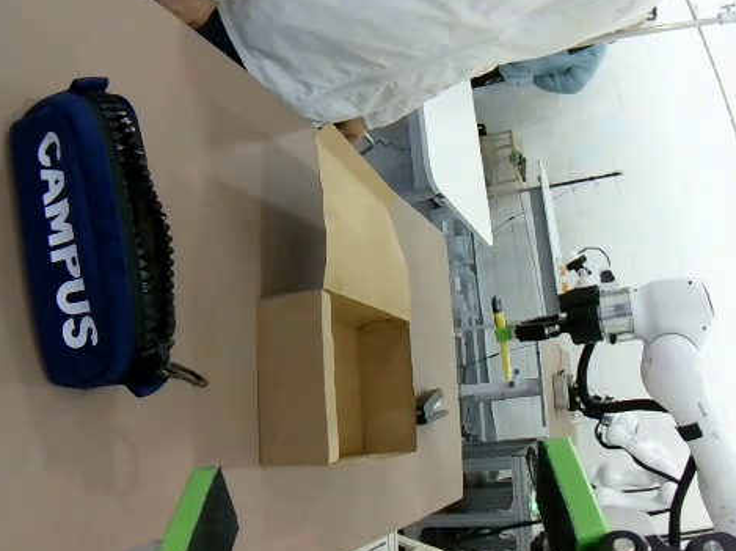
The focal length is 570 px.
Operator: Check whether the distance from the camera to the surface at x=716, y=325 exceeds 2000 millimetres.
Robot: yes
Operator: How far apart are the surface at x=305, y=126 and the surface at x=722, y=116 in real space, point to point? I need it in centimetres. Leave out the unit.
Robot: 433.4
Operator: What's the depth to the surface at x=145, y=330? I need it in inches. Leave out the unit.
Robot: 13.7
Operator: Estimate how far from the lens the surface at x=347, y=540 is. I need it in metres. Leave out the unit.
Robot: 0.701
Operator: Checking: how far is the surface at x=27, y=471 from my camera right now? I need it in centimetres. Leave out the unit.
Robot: 33.0
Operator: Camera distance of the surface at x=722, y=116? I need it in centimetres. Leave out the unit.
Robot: 381.2
